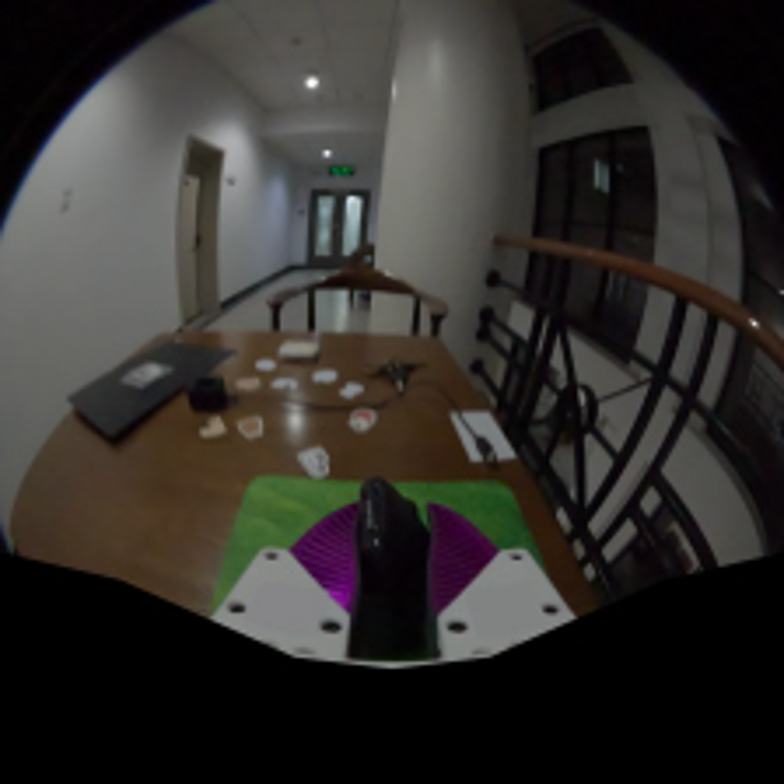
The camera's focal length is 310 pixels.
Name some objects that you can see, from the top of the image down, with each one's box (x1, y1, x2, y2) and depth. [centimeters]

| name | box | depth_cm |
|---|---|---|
| wooden chair | [266, 266, 448, 336] | 122.7 |
| white box | [276, 340, 318, 360] | 52.7 |
| white sticker | [122, 364, 172, 388] | 39.1 |
| white sticker | [312, 368, 340, 385] | 47.7 |
| small black box | [189, 378, 228, 413] | 34.7 |
| black cable | [410, 382, 497, 466] | 35.4 |
| white sticker | [340, 382, 364, 399] | 44.5 |
| white paper sheet | [452, 410, 514, 462] | 39.4 |
| white sticker | [350, 410, 378, 434] | 38.6 |
| white sticker | [200, 416, 228, 441] | 32.8 |
| white sticker | [238, 416, 262, 441] | 33.9 |
| white sticker | [298, 444, 329, 480] | 30.7 |
| green mat | [210, 476, 542, 612] | 24.1 |

